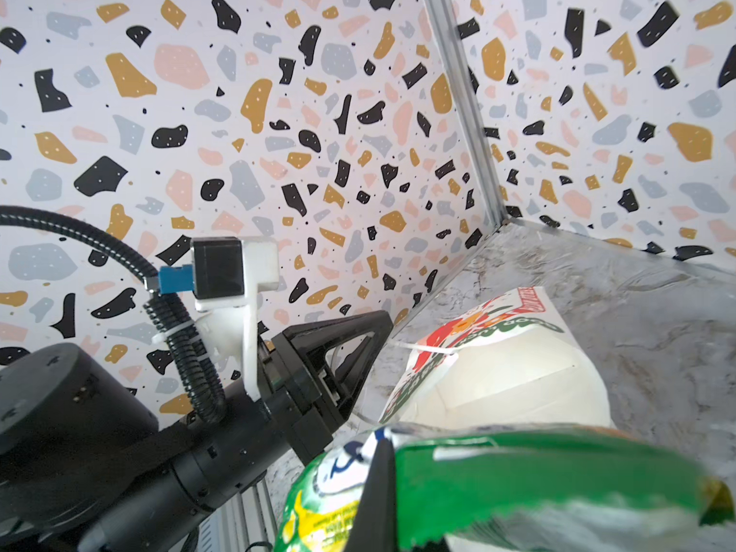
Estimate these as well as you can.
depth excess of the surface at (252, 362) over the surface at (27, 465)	6cm
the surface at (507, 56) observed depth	52cm
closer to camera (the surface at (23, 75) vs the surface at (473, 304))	the surface at (23, 75)
